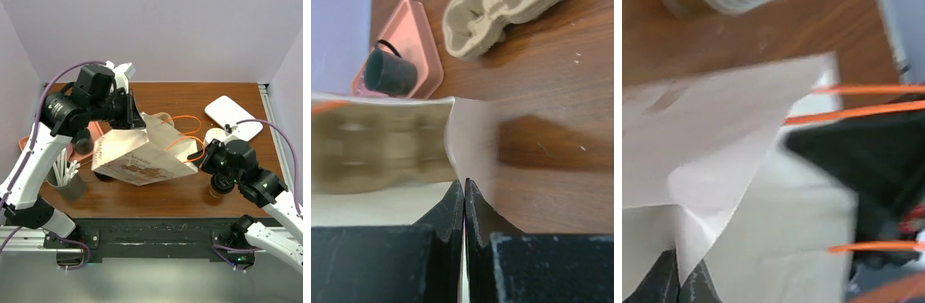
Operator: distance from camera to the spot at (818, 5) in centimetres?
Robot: 67.7 cm
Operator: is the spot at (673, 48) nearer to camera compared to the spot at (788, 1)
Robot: yes
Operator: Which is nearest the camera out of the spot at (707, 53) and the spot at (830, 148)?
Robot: the spot at (830, 148)
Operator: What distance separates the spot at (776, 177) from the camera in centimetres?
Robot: 37.5 cm
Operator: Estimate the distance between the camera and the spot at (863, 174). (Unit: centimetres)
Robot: 32.3 cm
